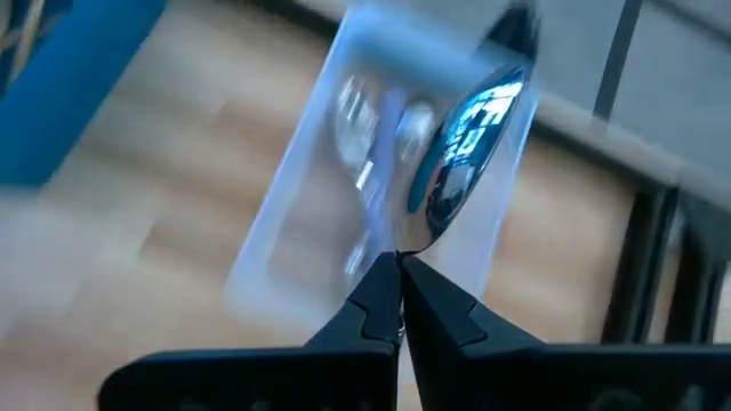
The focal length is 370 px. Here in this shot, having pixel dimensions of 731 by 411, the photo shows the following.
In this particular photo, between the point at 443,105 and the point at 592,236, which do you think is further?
the point at 592,236

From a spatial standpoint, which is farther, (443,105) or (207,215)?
(443,105)

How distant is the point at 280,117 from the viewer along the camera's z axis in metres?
0.261

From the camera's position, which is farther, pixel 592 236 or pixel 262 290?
pixel 592 236

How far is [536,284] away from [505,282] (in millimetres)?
25

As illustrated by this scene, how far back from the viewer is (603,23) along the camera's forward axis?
32.9 cm

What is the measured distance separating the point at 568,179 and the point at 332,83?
0.200 m

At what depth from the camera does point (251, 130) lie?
0.256 metres

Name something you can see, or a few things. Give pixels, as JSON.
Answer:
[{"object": "silver spoon", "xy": [458, 154]}]

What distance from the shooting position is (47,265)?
223mm

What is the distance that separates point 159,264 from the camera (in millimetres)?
234

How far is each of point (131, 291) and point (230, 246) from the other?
0.211 ft

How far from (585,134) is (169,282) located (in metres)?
0.331

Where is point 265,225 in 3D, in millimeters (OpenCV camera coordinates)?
(-72, 13, 249)

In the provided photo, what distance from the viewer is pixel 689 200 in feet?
0.951

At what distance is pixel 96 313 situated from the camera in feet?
0.736

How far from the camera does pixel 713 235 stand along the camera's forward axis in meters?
0.290

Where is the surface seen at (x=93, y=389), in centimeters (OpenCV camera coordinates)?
(-16.6, 10.9, 21.8)
